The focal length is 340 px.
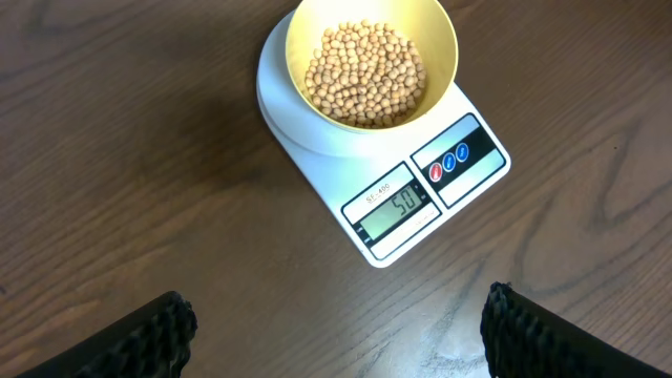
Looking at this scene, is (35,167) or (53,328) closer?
(53,328)

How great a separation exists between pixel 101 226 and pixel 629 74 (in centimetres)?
50.7

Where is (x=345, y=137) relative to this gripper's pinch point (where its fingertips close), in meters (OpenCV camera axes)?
(0.007, -0.075, 0.177)

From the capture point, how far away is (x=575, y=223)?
0.302 m

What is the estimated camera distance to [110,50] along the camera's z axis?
321mm

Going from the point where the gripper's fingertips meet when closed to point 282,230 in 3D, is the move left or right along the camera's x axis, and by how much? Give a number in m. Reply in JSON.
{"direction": "left", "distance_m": 0.048}

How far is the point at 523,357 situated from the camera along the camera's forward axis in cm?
8.0

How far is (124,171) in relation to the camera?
0.304 metres

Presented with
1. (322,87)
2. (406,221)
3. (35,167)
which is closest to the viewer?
(322,87)

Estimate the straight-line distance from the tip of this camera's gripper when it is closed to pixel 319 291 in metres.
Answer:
0.202

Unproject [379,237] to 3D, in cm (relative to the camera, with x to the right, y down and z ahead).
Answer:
(3.3, 3.9, 27.9)

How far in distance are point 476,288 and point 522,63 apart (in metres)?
0.215

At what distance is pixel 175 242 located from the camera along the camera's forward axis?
295 mm

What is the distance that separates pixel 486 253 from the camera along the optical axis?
0.296 m

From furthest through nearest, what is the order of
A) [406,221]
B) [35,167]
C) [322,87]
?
[35,167] → [406,221] → [322,87]

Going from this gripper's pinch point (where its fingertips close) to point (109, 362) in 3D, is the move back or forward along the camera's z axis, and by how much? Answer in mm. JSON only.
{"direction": "back", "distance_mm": 32}

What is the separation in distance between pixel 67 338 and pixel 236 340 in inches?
5.56

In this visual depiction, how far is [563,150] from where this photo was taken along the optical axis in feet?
1.021

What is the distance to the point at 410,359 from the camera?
283 millimetres

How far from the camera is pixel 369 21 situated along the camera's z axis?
0.905 feet

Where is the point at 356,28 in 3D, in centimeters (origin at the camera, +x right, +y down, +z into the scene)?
(1.4, -13.0, 27.6)

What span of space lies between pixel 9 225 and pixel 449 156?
1.267 ft

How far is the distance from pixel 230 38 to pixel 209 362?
29.1 cm

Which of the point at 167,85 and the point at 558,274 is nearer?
the point at 558,274

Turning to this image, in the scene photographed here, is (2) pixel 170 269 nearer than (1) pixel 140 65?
Yes

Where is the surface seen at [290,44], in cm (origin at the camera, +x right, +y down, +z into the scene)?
(-3.4, -10.0, 23.6)

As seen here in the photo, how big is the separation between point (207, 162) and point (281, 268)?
0.380 ft
